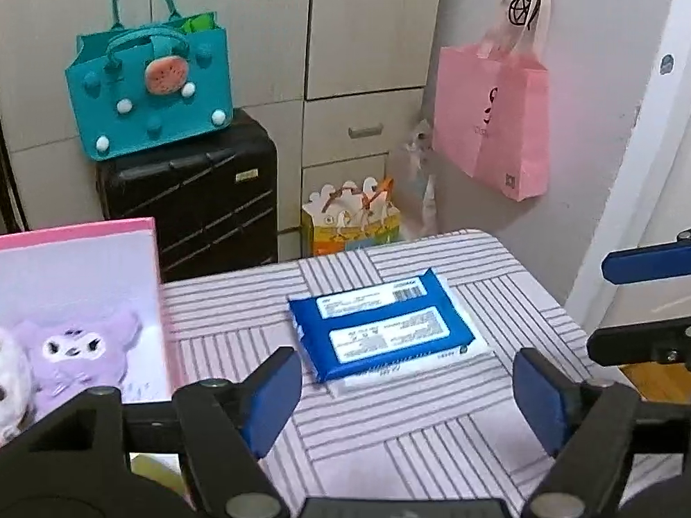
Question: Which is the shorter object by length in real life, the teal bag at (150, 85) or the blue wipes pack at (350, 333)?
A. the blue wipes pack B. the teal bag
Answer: A. the blue wipes pack

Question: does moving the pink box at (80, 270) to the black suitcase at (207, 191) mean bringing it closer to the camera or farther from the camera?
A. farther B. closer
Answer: A. farther

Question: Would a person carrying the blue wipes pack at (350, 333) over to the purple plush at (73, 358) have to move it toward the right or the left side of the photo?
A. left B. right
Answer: A. left

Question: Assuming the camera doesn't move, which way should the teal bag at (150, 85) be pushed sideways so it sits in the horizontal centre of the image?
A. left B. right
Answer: B. right

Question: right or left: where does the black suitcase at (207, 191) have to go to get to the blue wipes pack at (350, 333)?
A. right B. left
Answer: A. right

